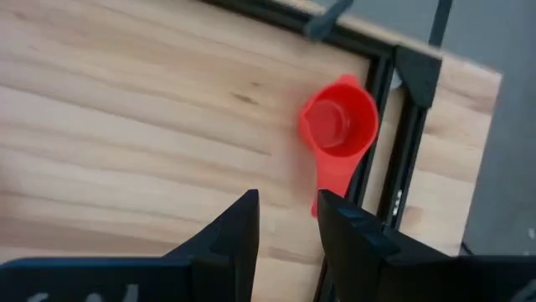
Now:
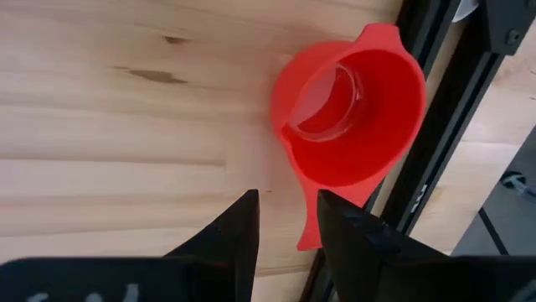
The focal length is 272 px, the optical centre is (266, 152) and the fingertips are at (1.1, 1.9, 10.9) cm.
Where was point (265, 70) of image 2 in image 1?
[295, 103]
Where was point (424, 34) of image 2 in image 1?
[377, 91]
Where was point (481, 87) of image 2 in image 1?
[418, 129]
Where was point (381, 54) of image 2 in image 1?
[351, 89]
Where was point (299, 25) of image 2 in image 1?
[313, 84]
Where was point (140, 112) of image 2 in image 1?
[233, 116]
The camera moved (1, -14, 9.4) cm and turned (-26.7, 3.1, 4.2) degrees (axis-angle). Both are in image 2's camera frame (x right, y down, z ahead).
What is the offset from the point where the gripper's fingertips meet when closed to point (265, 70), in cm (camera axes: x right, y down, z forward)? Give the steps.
Match in image 1: (295, 103)
Lens distortion: small
Without the rotation = (295, 103) rotated by (26.7, -3.1, -4.2) degrees = (275, -54)
Shift in y = -54 - 70 = -124 px
Pixels from centre = -54 - 152 = -206 px
Depth = (focal length * move down - pixels from centre * move ahead) / shift = (272 * (-14) - (-206) * 9.4) / (-124) = (-3808 - (-1936.4)) / (-124) = -1871.6 / (-124) = 15.1 cm
Right of the camera = (x - centre x) * depth / focal length = (265 - 266) * 15.1 / 272 = -0.1 cm
Down from the camera = (y - centre y) * depth / focal length = (70 - 152) * 15.1 / 272 = -4.6 cm
From the fingertips = (right, down, depth) - fingertips = (-0.1, -4.6, 15.1) - (1.1, 1.9, 10.9) = (-1.2, -6.5, 4.2) cm
Would closing now pinch that exact spot? no
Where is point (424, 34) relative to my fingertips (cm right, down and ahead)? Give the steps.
Match in image 1: (377, 91)
Lens distortion: small
Without the rotation = (377, 91) rotated by (26.7, -3.1, -4.2) degrees = (376, -78)
Shift in y = -78 - 34 = -112 px
Pixels from centre = -78 - 152 = -230 px
Depth = (focal length * move down - pixels from centre * move ahead) / shift = (272 * (-14) - (-230) * 9.4) / (-112) = (-3808 - (-2162)) / (-112) = -1646 / (-112) = 14.7 cm
Right of the camera = (x - centre x) * depth / focal length = (424 - 266) * 14.7 / 272 = 8.5 cm
Down from the camera = (y - centre y) * depth / focal length = (34 - 152) * 14.7 / 272 = -6.4 cm
From the fingertips = (right, down, depth) - fingertips = (8.5, -6.4, 14.7) - (1.1, 1.9, 10.9) = (7.4, -8.3, 3.8) cm
Would closing now pinch that exact spot? no
